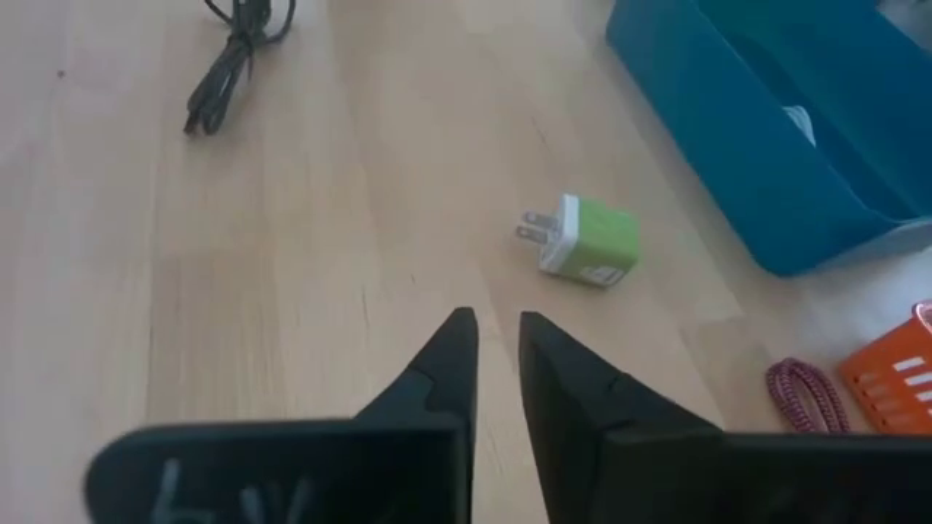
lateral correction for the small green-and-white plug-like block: right
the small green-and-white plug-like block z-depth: 8.5 inches
